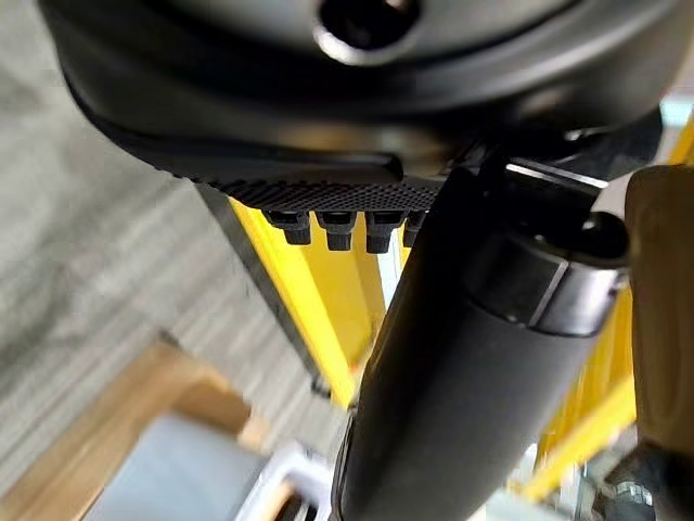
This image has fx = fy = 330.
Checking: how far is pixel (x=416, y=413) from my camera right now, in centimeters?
approx. 6.6 centimeters
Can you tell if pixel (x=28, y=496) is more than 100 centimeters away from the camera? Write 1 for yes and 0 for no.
0
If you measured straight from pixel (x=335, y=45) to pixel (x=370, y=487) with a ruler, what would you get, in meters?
approx. 0.091 meters
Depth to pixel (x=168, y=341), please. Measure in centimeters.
approx. 81.1 centimeters
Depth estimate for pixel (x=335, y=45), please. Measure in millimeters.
approx. 41 millimeters
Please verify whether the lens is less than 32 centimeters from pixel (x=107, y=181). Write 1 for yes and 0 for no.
0
